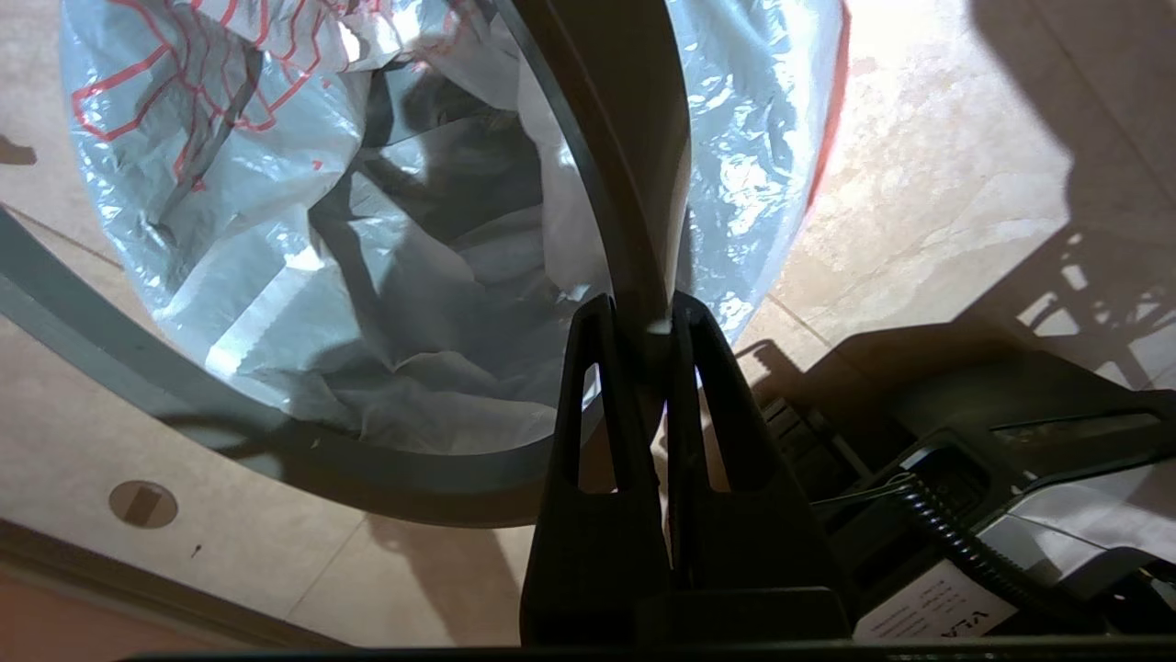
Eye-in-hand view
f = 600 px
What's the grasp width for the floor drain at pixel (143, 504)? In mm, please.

The span of the floor drain at pixel (143, 504) from edge to edge is 63 millimeters.

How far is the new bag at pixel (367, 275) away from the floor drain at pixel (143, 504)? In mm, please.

Measured point to point, the new bag at pixel (367, 275) and the floor drain at pixel (143, 504) are 480 millimeters apart.

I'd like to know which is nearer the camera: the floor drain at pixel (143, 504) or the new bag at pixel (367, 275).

When the floor drain at pixel (143, 504) and the new bag at pixel (367, 275) are compared by distance to the camera, the closer is the new bag.

